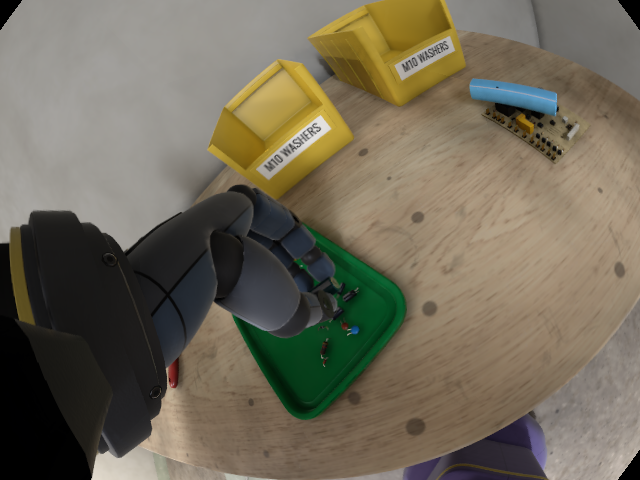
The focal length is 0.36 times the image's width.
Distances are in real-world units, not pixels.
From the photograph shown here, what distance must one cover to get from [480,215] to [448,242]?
0.118ft

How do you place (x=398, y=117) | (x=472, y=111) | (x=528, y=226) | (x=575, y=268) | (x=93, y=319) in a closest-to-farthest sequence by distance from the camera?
1. (x=93, y=319)
2. (x=575, y=268)
3. (x=528, y=226)
4. (x=472, y=111)
5. (x=398, y=117)

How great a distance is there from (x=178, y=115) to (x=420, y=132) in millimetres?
542

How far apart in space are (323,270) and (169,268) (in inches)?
4.26

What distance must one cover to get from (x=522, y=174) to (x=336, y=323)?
0.209m

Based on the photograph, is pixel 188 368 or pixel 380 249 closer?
pixel 380 249

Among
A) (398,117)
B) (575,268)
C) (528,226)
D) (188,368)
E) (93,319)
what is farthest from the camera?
(188,368)

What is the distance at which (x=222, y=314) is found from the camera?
0.937 feet

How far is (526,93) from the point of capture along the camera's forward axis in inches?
4.79

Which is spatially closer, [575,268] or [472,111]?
[575,268]

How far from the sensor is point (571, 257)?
0.092m

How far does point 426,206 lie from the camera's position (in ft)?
0.608

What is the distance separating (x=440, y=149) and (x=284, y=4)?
490mm

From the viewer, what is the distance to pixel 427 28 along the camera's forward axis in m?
0.222

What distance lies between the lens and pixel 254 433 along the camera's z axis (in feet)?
0.566

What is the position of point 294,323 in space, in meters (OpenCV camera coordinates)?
(-0.010, 0.034, 0.089)

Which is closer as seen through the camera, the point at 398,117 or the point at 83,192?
the point at 398,117

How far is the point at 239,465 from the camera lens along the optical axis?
158 millimetres

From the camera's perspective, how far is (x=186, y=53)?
0.335 metres

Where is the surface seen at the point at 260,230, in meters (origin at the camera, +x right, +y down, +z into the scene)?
(-0.034, -0.005, 0.128)

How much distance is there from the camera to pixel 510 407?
8.1 cm

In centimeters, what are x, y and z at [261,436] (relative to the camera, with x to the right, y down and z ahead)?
(-5.9, 19.7, 16.7)

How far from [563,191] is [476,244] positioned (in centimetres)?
9.8
